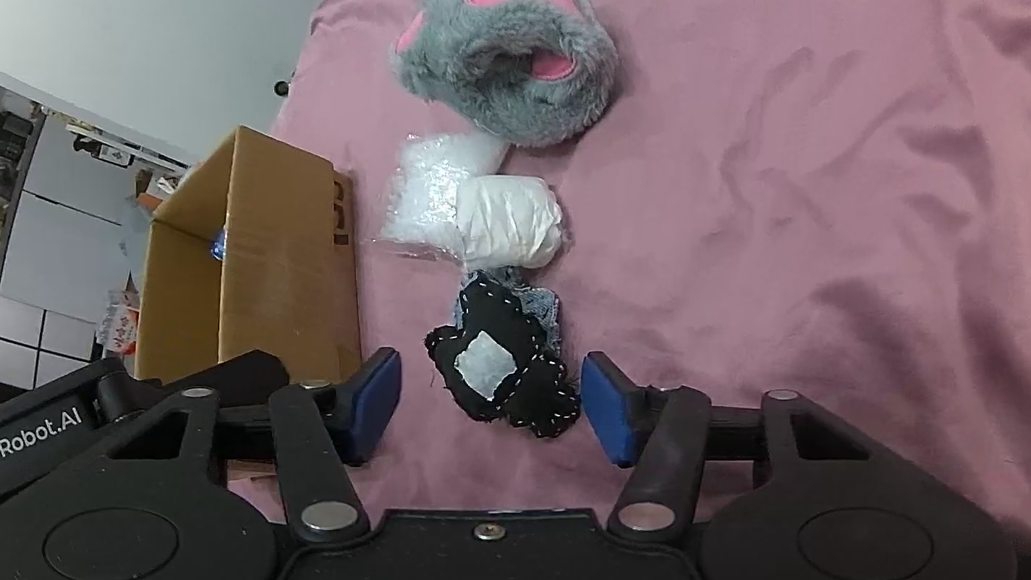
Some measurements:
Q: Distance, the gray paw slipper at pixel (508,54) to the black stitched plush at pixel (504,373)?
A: 12.3 cm.
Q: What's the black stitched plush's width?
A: 5.8 cm.
